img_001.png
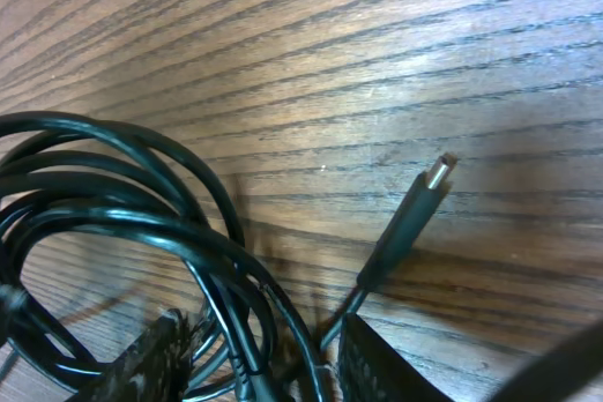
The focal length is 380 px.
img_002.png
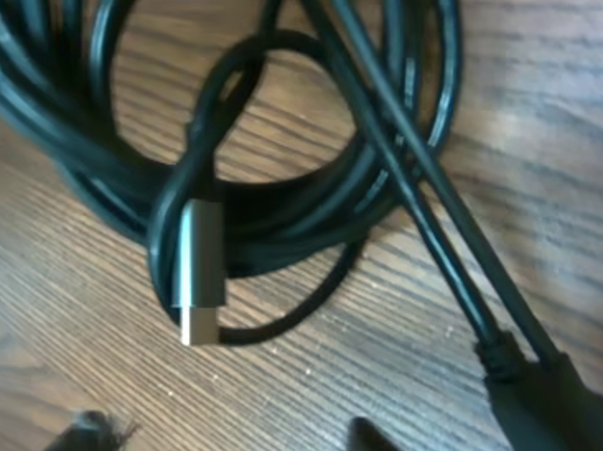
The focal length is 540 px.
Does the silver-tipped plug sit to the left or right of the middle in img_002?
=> Left
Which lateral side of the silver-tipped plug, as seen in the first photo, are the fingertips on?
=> Left
